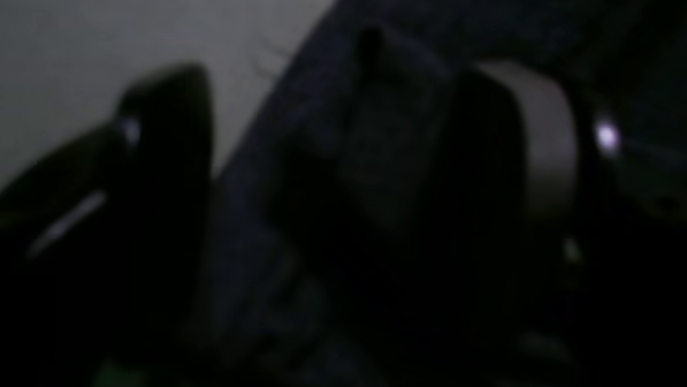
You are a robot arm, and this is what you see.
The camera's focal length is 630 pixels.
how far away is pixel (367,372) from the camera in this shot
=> around 10.9 centimeters
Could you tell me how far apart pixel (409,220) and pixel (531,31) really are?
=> around 4.5 centimeters
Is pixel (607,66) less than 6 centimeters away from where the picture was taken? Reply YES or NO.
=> NO
